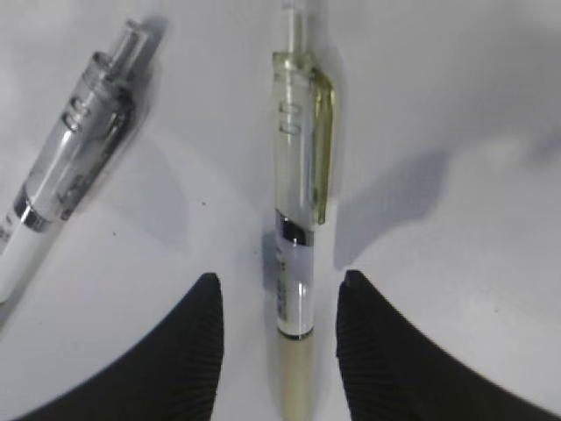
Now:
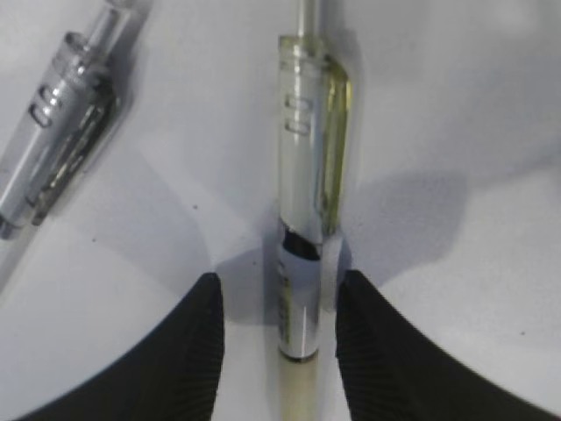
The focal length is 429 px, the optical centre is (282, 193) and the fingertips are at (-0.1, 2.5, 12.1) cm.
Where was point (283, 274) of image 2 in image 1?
[280, 259]
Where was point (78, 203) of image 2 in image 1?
[100, 200]
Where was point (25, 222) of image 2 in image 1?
[55, 217]
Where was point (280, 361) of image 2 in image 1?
[280, 340]
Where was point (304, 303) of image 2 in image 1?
[300, 284]
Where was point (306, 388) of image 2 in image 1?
[303, 365]
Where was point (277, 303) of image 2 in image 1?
[276, 286]
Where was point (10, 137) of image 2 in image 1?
[45, 140]
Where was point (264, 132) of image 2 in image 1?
[261, 135]
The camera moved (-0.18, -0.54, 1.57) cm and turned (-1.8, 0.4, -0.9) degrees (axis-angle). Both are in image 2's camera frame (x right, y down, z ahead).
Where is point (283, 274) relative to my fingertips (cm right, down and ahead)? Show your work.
Match in image 1: (280, 259)
Lens distortion: small
With the camera's turn undone = (280, 259) rotated by (1.8, -0.4, 0.9) degrees = (276, 245)
Parallax in y = 245 - 274 = -29 px
Pixels from centre = 245 - 193 = 52 px
Depth = (focal length · move down - pixels from centre · move ahead) / parallax = (429 · (-0.54) - 52 · 1.57) / (-29) = (-231.66 - 81.64) / (-29) = -313.3 / (-29) = 10.8 cm
Right of the camera = (x - centre x) · depth / focal length = (283 - 282) · 10.8 / 429 = 0.0 cm
Down from the camera = (y - centre y) · depth / focal length = (274 - 193) · 10.8 / 429 = 2.0 cm
From the fingertips = (right, down, depth) - fingertips = (0.0, 2.0, 10.8) - (-0.1, 2.5, 12.1) = (0.1, -0.5, -1.3) cm
Would the fingertips close on that exact spot? maybe
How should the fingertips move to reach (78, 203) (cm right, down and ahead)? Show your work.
Match in image 1: (100, 200)
Lens distortion: small
With the camera's turn undone = (100, 200) rotated by (1.8, -0.4, 0.9) degrees = (96, 184)
Parallax in y = 184 - 203 = -19 px
Pixels from centre = 184 - 193 = -9 px
Depth = (focal length · move down - pixels from centre · move ahead) / parallax = (429 · (-0.54) - (-9) · 1.57) / (-19) = (-231.66 - (-14.13)) / (-19) = -217.53 / (-19) = 11.4 cm
Right of the camera = (x - centre x) · depth / focal length = (78 - 282) · 11.4 / 429 = -5.4 cm
Down from the camera = (y - centre y) · depth / focal length = (203 - 193) · 11.4 / 429 = 0.3 cm
From the fingertips = (right, down, depth) - fingertips = (-5.4, 0.3, 11.4) - (-0.1, 2.5, 12.1) = (-5.3, -2.2, -0.7) cm
Would the fingertips close on that exact spot? no
